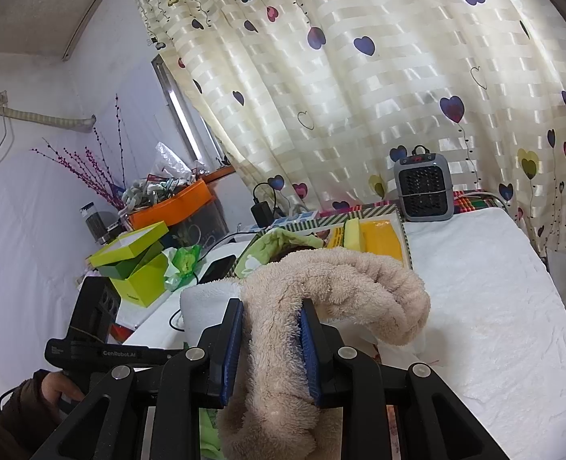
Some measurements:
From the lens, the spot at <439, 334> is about 22 centimeters away.
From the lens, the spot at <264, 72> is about 52 centimeters away.
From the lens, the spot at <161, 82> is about 70 centimeters away.
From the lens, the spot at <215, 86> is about 58 centimeters away.
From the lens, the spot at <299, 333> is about 10 centimeters away.
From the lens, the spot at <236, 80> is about 61 centimeters away.
